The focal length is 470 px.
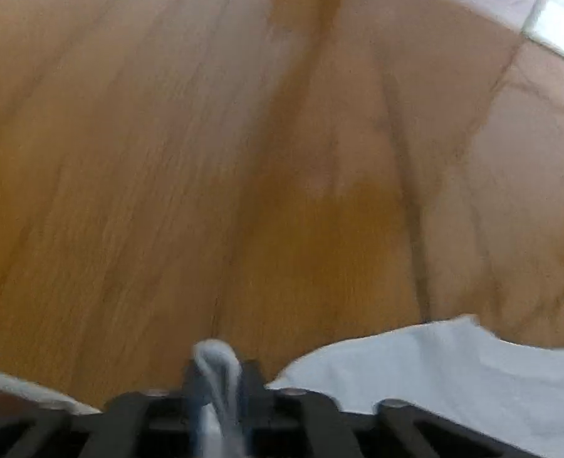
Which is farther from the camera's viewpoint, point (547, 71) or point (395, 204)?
point (547, 71)

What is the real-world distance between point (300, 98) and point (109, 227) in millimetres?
223

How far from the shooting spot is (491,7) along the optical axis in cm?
94.0

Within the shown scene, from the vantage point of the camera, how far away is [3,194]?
26.1 cm

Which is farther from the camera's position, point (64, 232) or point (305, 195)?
point (305, 195)

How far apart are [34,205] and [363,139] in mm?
270

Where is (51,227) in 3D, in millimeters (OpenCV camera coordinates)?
(-135, -3, 257)

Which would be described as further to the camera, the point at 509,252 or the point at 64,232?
the point at 509,252

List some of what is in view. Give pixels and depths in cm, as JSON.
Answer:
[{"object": "white T-shirt", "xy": [523, 395], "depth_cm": 25.2}]

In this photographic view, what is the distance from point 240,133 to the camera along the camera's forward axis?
0.361 metres

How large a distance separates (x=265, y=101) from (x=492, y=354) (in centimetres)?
26.9

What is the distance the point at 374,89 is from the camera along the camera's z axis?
1.556 ft

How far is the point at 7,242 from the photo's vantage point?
24.1cm

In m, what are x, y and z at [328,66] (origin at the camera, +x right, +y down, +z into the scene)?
(0.051, -0.170, 0.475)

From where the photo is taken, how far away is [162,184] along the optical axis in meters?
0.303

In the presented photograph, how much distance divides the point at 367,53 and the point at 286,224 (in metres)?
0.317

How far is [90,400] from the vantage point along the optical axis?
0.200 metres

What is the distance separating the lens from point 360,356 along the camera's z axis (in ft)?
0.748
